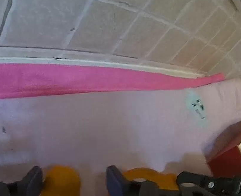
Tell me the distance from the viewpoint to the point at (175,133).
31.8cm
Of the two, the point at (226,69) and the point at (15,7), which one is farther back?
The point at (226,69)
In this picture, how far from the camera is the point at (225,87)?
47.5cm
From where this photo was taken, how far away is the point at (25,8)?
17.2cm
